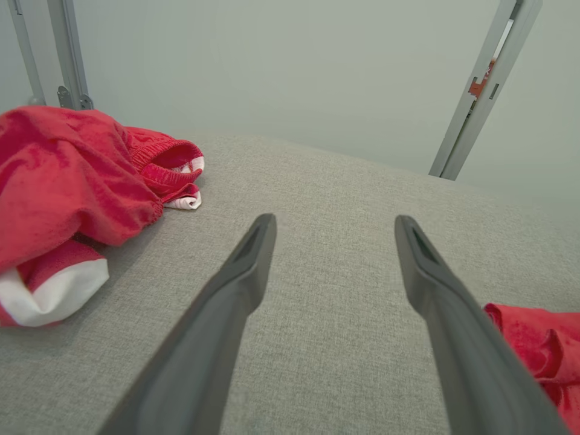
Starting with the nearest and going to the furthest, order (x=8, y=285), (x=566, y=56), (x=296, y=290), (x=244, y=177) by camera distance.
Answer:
(x=8, y=285) → (x=296, y=290) → (x=244, y=177) → (x=566, y=56)

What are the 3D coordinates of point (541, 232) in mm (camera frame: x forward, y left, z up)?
(342, -323, -21)

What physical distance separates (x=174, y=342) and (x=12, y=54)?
37.74 inches

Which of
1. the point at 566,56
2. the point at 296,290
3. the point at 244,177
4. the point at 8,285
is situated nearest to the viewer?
the point at 8,285

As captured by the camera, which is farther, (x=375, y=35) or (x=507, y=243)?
(x=375, y=35)

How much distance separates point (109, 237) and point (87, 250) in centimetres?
1.6

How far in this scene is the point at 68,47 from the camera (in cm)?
79.8

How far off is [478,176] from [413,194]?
0.494 metres

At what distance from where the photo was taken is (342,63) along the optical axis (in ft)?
2.188

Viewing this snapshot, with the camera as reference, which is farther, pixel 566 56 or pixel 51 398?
pixel 566 56

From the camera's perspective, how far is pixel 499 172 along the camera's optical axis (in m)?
0.707

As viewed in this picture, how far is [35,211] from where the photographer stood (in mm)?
176

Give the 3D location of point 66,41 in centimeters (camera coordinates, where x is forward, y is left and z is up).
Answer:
(79.0, 57.8, 45.7)

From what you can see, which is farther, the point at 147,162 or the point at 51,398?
the point at 147,162

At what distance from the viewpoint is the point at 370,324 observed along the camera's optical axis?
21.7 cm

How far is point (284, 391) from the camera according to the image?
182mm

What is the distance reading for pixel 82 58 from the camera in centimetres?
82.0

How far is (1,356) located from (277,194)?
24.1 cm

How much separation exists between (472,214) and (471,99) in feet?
1.436

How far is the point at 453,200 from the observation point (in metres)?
0.383

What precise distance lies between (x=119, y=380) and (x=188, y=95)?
0.771 m

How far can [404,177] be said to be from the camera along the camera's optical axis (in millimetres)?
428

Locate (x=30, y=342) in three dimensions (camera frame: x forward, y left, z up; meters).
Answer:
(0.194, 0.158, -0.077)
